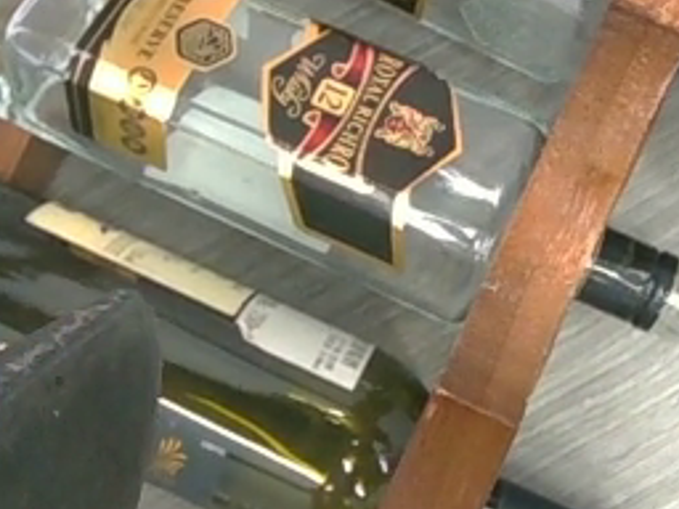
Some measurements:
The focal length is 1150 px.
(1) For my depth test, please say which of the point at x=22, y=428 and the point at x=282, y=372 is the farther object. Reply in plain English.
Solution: It would be the point at x=282, y=372.
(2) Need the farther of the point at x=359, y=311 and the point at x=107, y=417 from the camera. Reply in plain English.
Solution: It would be the point at x=359, y=311.
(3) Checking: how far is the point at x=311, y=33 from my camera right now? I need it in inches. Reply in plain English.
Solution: It's 16 in away.
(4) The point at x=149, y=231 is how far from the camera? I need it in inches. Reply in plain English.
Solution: Roughly 19 in.
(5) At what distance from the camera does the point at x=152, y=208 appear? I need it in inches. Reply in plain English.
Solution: It's roughly 19 in from the lens.
